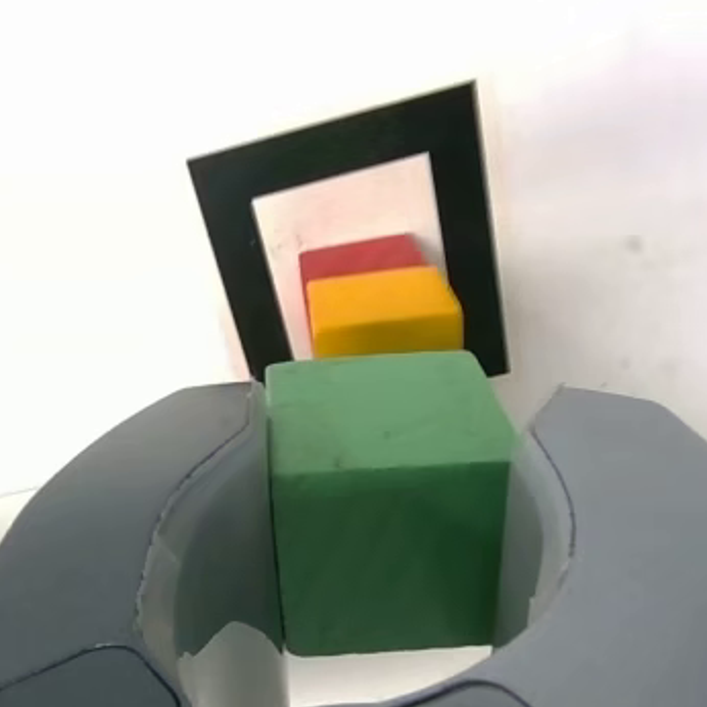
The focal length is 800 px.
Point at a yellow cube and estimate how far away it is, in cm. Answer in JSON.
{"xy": [385, 311], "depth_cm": 21.7}
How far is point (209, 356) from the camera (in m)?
0.306
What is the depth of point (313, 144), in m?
0.266
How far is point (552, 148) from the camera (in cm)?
26.6
